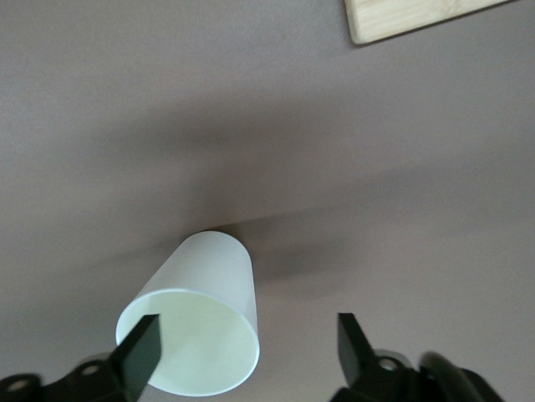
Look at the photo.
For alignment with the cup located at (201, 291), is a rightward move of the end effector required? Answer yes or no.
No

